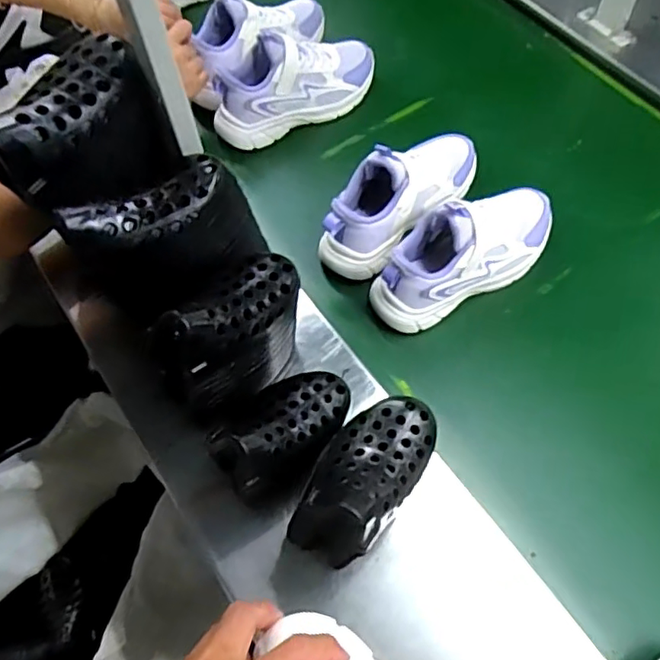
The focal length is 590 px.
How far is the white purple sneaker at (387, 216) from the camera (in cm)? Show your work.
Edge pixels: (321, 262), (463, 135)
Real size parallel to the image plane ~ 22.6 cm
Size in pixels = sqrt((463 - 321)**2 + (262 - 135)**2) = 191 px
Depth = focal length * real size / size in pixels = 590 * 22.6 / 191 = 69.8 cm
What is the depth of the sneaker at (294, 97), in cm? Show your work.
Edge pixels: (216, 86), (370, 86)
Real size parallel to the image plane ~ 21.0 cm
Size in pixels = 370 - 216 = 154 px
Depth = focal length * real size / size in pixels = 590 * 21.0 / 154 = 80.5 cm
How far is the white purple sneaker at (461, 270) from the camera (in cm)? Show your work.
Edge pixels: (369, 302), (550, 205)
Real size parallel to the image plane ~ 22.9 cm
Size in pixels = sqrt((550 - 369)**2 + (302 - 205)**2) = 205 px
Depth = focal length * real size / size in pixels = 590 * 22.9 / 205 = 65.9 cm
